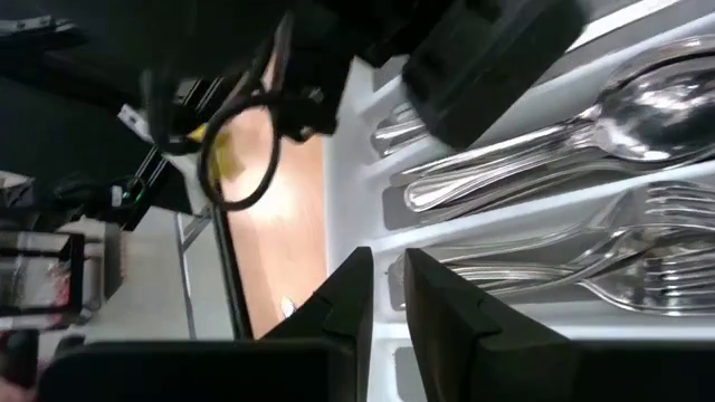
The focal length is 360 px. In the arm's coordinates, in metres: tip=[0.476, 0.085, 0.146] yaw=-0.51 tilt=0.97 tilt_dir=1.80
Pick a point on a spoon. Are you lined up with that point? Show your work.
Spoon: pixel (651, 127)
Where the gripper would land if lowered vertically: (535, 285)
Gap right in the picture ≈ 0.063 m
Gap up in the picture ≈ 0.062 m
Picture right, in the arm's axes = (cos(yaw), sin(yaw)) = (cos(-0.51), sin(-0.51)) = (0.873, -0.488)
Picture up, in the arm's axes = (-sin(yaw), cos(yaw)) = (0.488, 0.873)
Move = gap right × picture right + gap up × picture up = 0.063 × (0.873, -0.488) + 0.062 × (0.488, 0.873) = (0.085, 0.023) m
New position = tip + move = (0.476, 0.085) + (0.085, 0.023) = (0.561, 0.108) m
Length of the move = √(0.085² + 0.023²) = 0.088 m
Lined up (within 0.02 m)? 0.088 ≥ 0.02, so no
